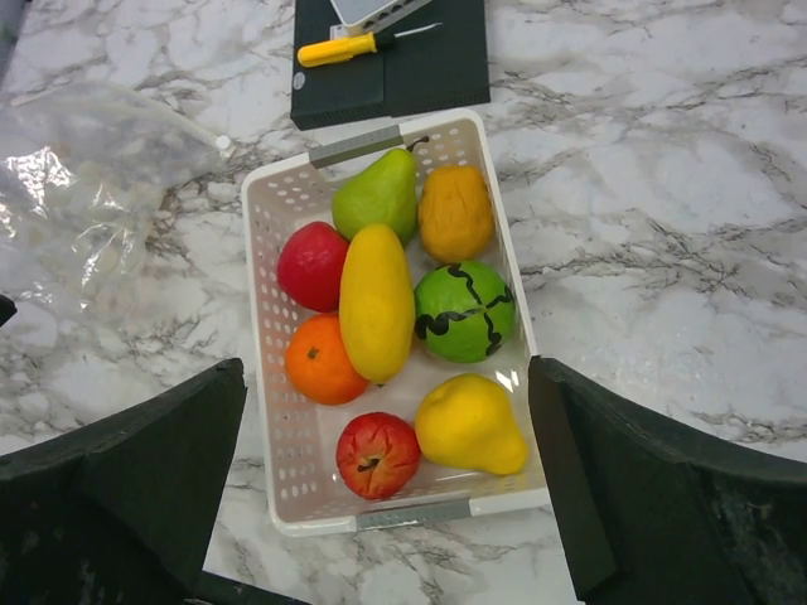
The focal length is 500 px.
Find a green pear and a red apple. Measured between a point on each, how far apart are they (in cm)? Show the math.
Green pear: pixel (380, 192), depth ≈ 40.2 cm
Red apple: pixel (376, 455), depth ≈ 36.5 cm
Offset in the image plane ≈ 20.3 cm
Depth offset = 40.2 - 36.5 = 3.7 cm
Distance = sqrt(offset in the image plane^2 + depth offset^2) = sqrt(20.3^2 + 3.7^2) = 20.6 cm
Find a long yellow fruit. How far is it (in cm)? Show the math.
Position in the image: (376, 304)
Edge pixels: (376, 224), (376, 383)
Size in the image = 383 - 224 = 159 px
Actual size ≈ 11.9 cm
Depth = focal length * actual size / size in the image = 500 * 11.9 / 159 = 37.4 cm
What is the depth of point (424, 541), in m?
0.404
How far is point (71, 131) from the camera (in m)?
0.607
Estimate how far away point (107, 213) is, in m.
0.560
